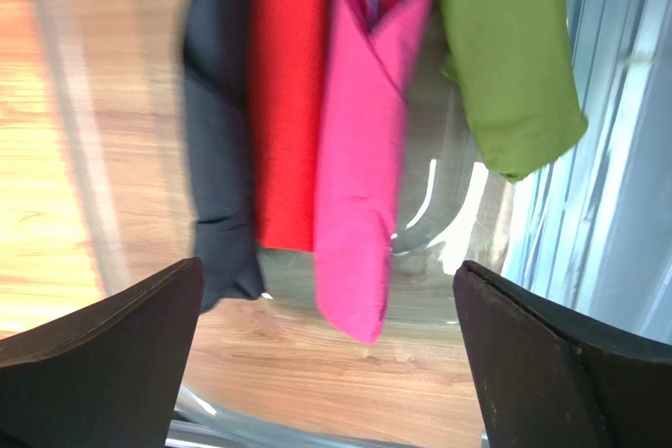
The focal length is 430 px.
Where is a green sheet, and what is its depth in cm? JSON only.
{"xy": [504, 13], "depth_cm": 16.4}
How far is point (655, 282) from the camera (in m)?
0.23
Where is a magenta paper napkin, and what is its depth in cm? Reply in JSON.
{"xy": [373, 55], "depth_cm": 17.7}
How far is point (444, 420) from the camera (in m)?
0.31
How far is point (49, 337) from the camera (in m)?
0.08
